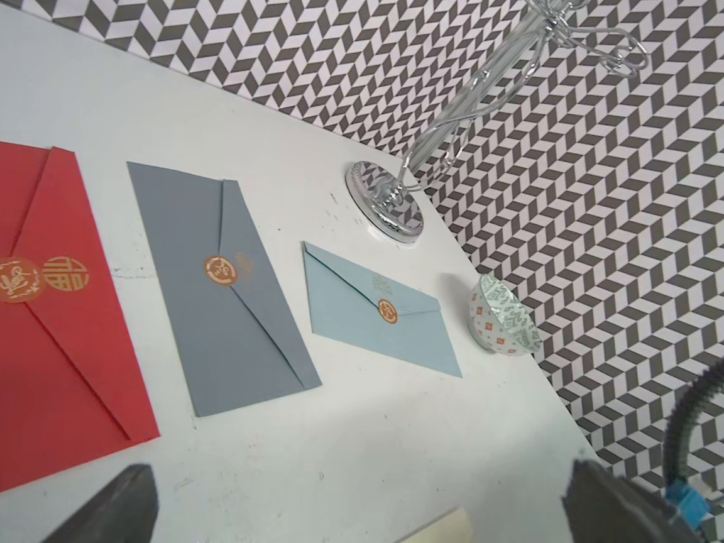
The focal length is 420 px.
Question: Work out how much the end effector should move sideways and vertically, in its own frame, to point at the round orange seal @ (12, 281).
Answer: 19.9 cm left, 5.2 cm down

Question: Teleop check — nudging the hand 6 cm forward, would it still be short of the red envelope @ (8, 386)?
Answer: yes

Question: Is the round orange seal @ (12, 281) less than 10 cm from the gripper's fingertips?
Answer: no

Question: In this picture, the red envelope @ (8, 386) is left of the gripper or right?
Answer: left

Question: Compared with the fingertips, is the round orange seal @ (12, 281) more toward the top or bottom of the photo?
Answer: top

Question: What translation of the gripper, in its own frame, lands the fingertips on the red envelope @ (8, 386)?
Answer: 17.6 cm left, 8.0 cm down, 10.1 cm forward

